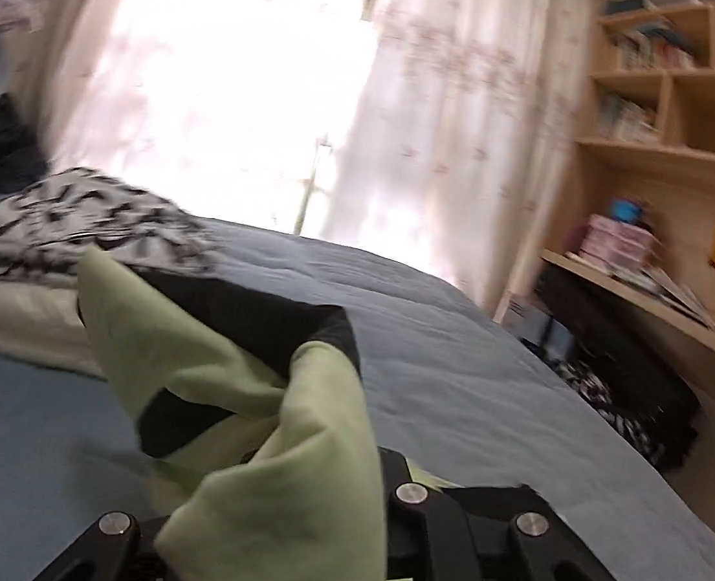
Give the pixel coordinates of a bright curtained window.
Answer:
[270, 61]

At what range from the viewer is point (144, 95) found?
130.7 centimetres

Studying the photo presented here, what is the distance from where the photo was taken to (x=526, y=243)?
1682mm

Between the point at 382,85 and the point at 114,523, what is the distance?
5.566 feet

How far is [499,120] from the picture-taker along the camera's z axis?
1.597 meters

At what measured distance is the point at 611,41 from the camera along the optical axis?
5.058 feet

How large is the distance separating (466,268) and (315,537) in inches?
68.51

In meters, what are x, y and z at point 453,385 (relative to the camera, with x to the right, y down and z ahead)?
(0.178, 0.173, 0.712)

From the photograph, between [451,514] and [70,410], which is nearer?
[451,514]

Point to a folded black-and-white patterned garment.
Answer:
[90, 223]

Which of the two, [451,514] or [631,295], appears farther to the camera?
[631,295]

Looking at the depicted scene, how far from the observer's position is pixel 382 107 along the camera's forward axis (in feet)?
4.974

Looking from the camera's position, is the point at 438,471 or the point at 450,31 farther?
the point at 450,31

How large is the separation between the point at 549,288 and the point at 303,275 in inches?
43.48

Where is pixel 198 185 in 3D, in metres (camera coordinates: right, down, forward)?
(-0.614, -0.420, 1.450)

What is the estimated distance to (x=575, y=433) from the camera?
67.0cm

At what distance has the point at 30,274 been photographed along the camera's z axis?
1.132 ft

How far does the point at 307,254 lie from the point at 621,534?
1.114 m

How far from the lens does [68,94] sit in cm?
119.6
